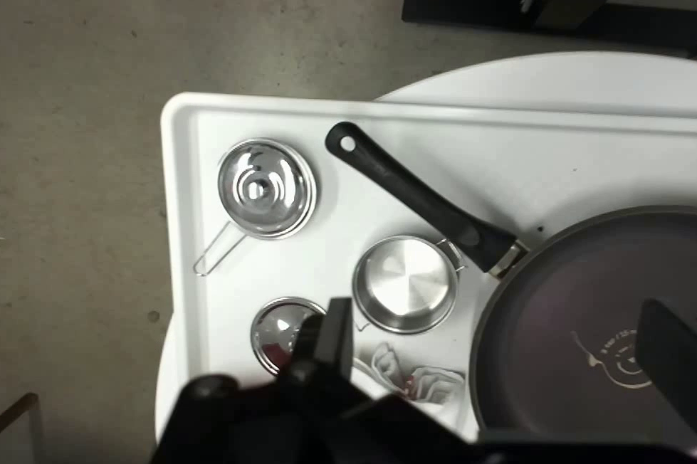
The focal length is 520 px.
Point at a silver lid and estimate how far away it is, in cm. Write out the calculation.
Position in the image: (268, 189)
Edges: (267, 139), (267, 238)
Span in the image = 238 − 139 = 99 px
Physical span ≈ 9.6 cm
Depth = focal length × physical span ÷ span in the image = 520 × 9.6 ÷ 99 = 50.4 cm
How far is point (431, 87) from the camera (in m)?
0.48
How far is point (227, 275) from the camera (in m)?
0.56
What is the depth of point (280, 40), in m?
1.22
